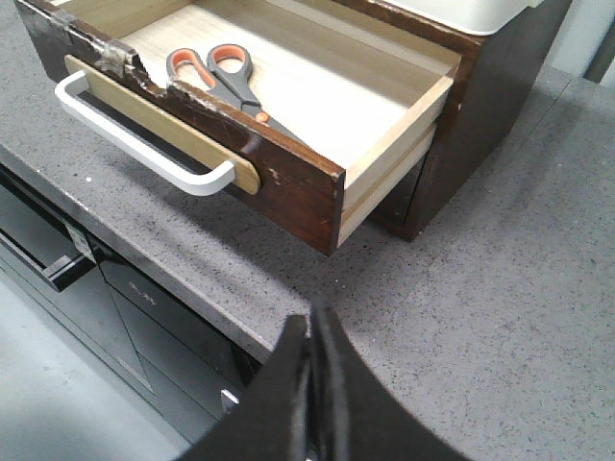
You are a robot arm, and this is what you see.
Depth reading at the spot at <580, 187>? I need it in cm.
53.9 centimeters from the camera.
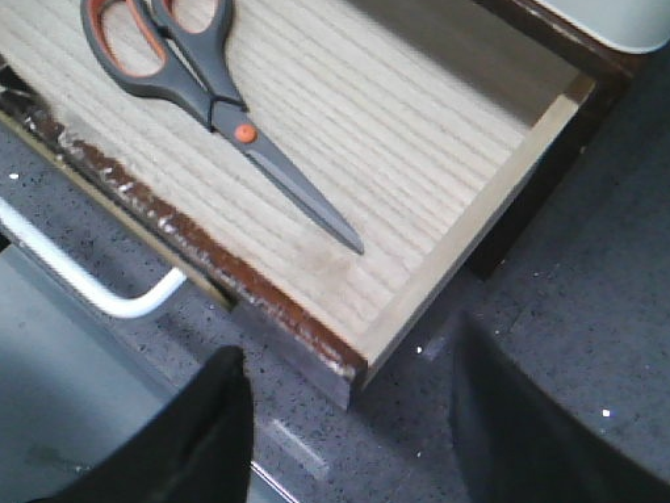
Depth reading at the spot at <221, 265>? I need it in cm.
21.9 centimeters from the camera.
